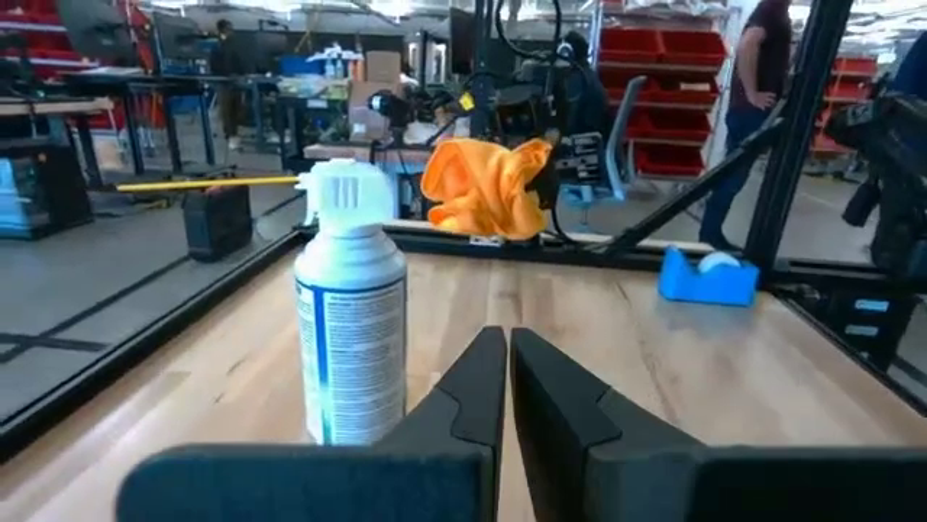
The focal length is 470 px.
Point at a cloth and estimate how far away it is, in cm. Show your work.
Pixel: (478, 176)
Edge pixels: (422, 181), (524, 189)
Size in the image = √((524 − 422)² + (189 − 181)²) = 102 px
Actual size ≈ 10.2 cm
Distance = focal length × actual size ÷ size in the image = 470 × 10.2 ÷ 102 = 47.0 cm
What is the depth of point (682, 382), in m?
0.466
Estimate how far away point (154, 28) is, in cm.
399.5
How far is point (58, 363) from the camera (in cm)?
181.6
